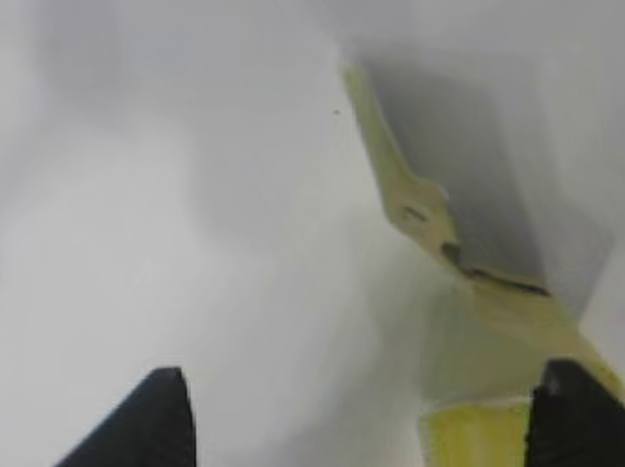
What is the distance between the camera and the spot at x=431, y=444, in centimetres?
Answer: 15.9
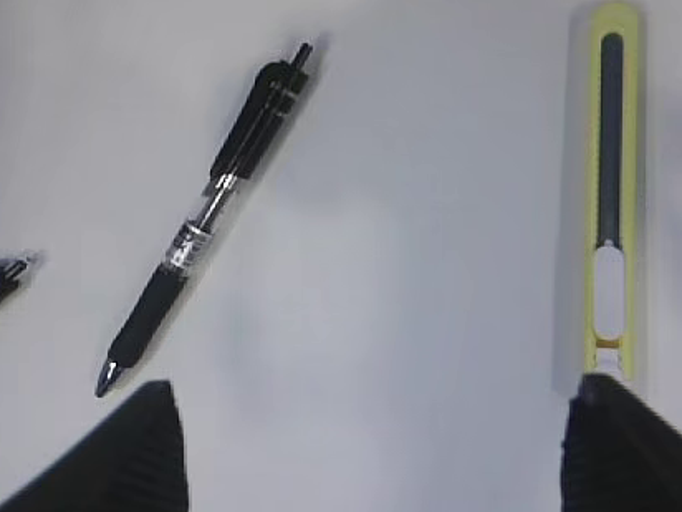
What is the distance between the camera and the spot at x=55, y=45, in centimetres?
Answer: 31.3
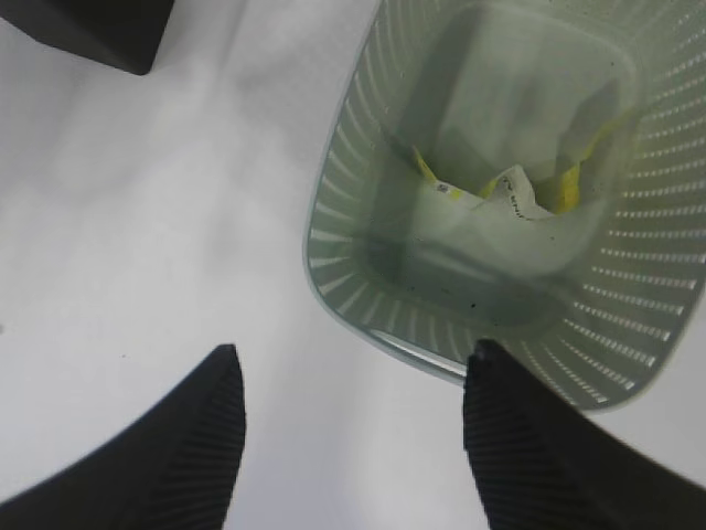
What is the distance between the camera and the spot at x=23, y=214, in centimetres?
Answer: 31.8
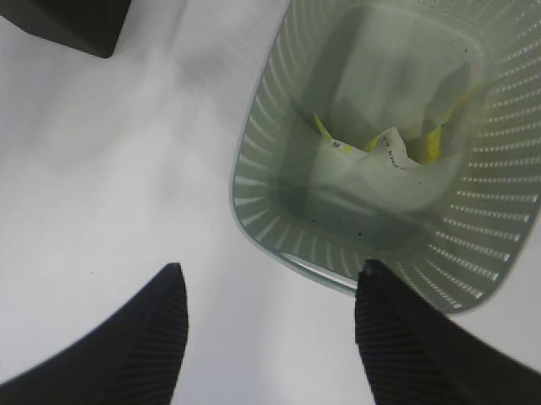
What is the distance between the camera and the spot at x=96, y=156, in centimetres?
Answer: 31.3
